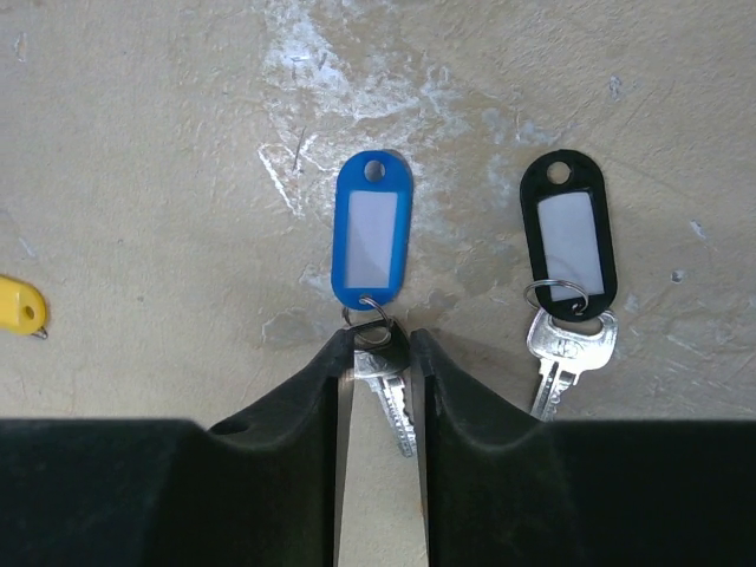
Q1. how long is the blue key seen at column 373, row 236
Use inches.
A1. I'd guess 2.0in.

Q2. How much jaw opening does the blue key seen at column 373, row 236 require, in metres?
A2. 0.024m

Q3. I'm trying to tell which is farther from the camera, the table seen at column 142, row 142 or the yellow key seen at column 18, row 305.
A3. My answer is the yellow key.

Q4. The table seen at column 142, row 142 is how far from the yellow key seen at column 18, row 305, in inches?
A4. Around 3.7in, point to point.

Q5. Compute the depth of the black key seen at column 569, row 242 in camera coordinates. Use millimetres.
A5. Looks like 129mm.

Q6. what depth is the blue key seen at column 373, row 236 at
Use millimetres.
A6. The camera is 145mm from the blue key seen at column 373, row 236.

